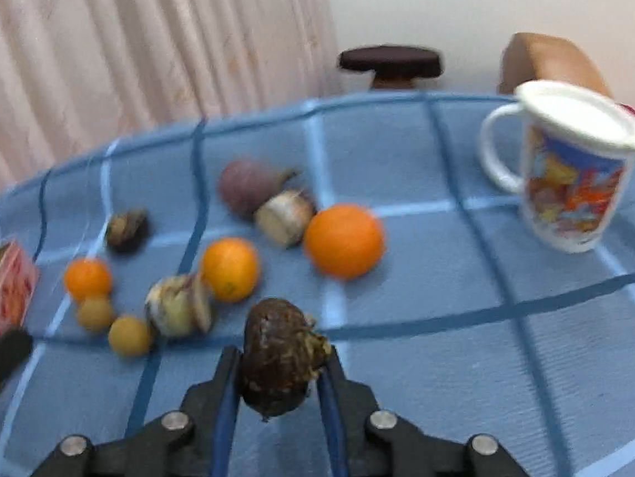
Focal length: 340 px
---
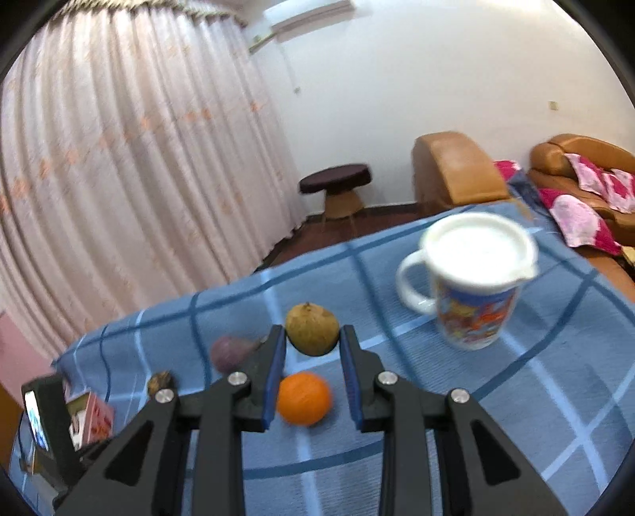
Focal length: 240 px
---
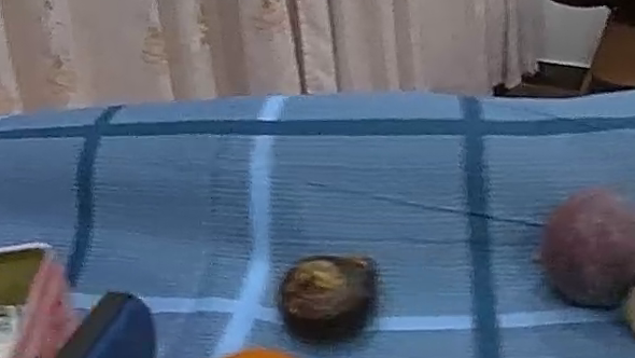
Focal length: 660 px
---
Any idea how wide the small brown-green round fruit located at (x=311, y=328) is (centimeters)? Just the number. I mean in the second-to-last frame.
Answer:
2.7
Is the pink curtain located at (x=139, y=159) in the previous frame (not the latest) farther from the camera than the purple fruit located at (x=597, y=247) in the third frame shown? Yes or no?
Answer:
Yes
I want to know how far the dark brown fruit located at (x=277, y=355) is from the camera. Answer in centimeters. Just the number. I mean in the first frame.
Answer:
10.0
